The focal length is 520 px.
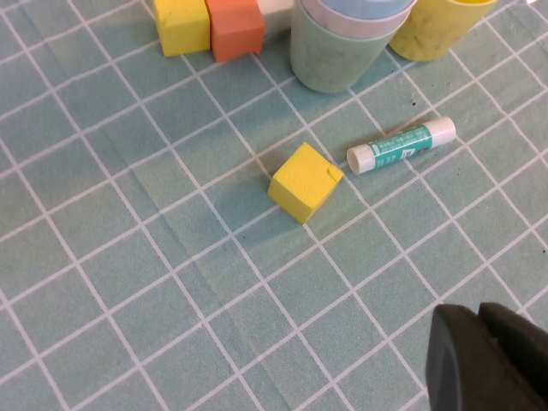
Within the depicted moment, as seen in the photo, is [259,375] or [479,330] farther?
[259,375]

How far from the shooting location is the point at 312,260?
368 millimetres

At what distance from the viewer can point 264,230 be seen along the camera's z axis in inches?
14.57

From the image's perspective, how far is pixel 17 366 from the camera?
1.056 ft

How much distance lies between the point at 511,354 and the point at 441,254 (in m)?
0.302

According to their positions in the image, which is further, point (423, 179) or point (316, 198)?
point (423, 179)

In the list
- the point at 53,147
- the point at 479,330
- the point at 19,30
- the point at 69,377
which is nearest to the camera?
the point at 479,330

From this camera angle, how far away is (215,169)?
38.0 cm

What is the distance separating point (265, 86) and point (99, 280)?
0.620 ft

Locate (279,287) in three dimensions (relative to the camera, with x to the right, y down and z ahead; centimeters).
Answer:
(0.2, 5.2, 35.9)

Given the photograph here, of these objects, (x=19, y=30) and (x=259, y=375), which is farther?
(x=19, y=30)

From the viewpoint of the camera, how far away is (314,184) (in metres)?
0.347

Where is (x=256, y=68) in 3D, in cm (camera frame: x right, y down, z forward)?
(-1.6, -11.3, 41.1)

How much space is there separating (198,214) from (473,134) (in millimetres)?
229

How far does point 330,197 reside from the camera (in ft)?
1.262

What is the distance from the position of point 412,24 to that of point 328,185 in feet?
0.470

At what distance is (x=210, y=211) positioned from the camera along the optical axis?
369 mm

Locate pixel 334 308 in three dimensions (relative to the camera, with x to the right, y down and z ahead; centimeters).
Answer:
(4.0, 6.7, 36.0)

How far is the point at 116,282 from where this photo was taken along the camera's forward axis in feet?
1.134

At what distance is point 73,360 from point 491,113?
1.187 ft

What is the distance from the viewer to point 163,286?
349 millimetres

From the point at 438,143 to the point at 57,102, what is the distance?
0.284 m

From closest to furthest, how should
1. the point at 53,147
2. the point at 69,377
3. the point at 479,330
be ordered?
the point at 479,330
the point at 69,377
the point at 53,147
